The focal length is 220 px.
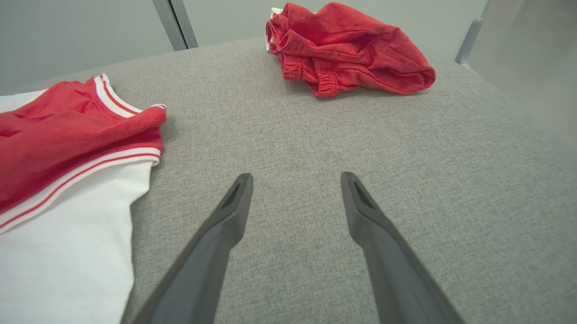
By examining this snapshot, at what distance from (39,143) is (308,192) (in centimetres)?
19.7

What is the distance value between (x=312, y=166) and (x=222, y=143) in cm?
8.3

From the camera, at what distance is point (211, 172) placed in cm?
17.9

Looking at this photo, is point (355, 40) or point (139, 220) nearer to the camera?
point (139, 220)

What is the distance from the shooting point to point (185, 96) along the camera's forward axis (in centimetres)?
24.8

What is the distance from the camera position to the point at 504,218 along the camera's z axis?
0.499 feet

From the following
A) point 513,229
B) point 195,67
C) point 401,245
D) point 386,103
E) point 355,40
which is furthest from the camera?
point 195,67

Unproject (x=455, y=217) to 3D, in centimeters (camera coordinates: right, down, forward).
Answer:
(11.8, 4.0, 15.3)

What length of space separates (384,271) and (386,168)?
4.99 inches

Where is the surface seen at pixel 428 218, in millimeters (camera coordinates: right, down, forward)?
(98, 41, 153)

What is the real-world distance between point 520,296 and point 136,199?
0.262 meters

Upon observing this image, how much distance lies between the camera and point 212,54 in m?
0.329

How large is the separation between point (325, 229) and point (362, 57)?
0.537 ft

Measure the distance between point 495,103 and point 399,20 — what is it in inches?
26.46

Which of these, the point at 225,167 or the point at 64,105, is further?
the point at 64,105

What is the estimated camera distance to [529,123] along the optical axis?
0.693 feet

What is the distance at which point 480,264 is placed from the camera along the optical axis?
5.37 inches

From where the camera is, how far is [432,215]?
155 mm

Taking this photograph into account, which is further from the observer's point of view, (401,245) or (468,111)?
(468,111)

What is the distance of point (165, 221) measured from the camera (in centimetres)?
15.6

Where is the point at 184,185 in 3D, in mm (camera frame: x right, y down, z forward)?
(-81, 19, 173)

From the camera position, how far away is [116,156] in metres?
0.170

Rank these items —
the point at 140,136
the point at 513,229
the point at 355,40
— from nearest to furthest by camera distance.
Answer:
the point at 513,229 < the point at 140,136 < the point at 355,40
